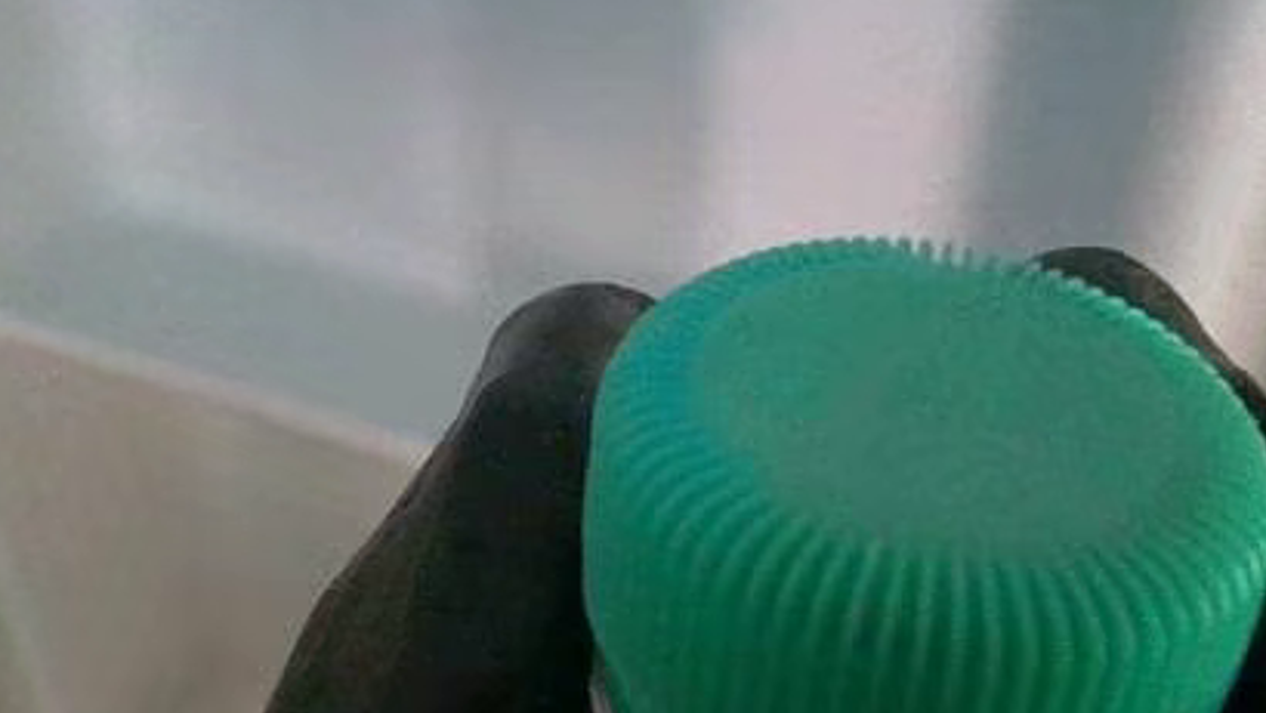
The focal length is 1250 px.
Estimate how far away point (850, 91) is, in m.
0.306
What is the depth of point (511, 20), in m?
0.329
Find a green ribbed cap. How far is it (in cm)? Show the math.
Position in the image: (995, 442)
Endpoints: (587, 523), (1244, 639)
Apparent size = √((1244 − 587)² + (639 − 523)²) = 667 px
Physical size ≈ 3.2 cm
Depth = focal length × physical size ÷ apparent size = 1250 × 3.2 ÷ 667 = 6.0 cm
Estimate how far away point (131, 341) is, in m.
0.355
